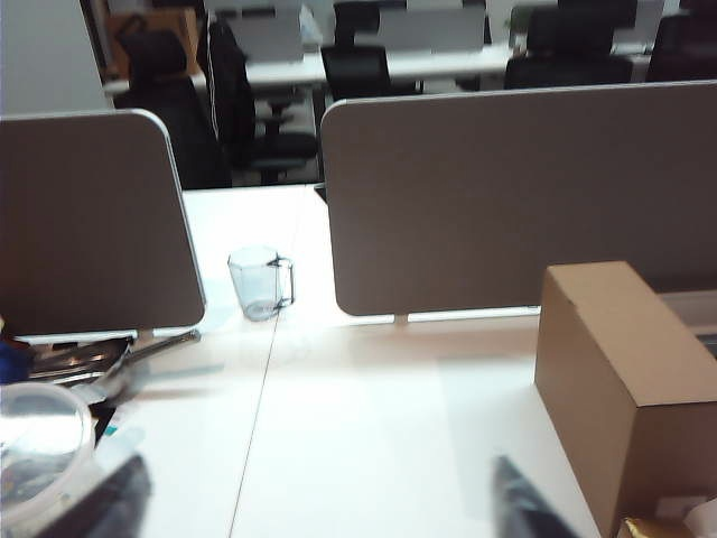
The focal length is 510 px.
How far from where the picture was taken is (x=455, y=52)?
378.0cm

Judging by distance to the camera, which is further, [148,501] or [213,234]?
[213,234]

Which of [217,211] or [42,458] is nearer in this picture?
[42,458]

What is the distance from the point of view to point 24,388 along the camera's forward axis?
53.5 cm

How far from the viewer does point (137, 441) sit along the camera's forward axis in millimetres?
616

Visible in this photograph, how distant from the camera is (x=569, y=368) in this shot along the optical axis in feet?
1.756

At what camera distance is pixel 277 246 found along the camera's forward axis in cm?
109.2

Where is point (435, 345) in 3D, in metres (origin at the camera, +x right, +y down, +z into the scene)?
(0.100, 0.113, 0.758)

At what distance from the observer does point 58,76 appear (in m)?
2.153

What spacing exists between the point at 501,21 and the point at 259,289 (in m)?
4.124

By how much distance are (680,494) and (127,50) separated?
6.753ft

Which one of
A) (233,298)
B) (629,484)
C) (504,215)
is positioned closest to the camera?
(629,484)

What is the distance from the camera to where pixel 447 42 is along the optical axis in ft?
12.287

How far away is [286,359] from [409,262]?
0.755 feet

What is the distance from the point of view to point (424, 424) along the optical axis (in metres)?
0.619

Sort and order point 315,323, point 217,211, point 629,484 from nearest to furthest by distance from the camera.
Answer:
point 629,484 < point 315,323 < point 217,211

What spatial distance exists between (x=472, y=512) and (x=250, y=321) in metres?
0.471

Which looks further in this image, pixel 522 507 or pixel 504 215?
pixel 504 215

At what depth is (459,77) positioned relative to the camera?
3281mm

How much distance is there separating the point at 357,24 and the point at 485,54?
4.048 feet

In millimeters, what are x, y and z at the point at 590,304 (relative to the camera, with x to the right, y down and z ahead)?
(227, 34, 519)

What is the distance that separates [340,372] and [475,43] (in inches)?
143.48

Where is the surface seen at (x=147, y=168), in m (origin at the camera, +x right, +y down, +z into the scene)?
(-0.287, -0.132, 0.665)
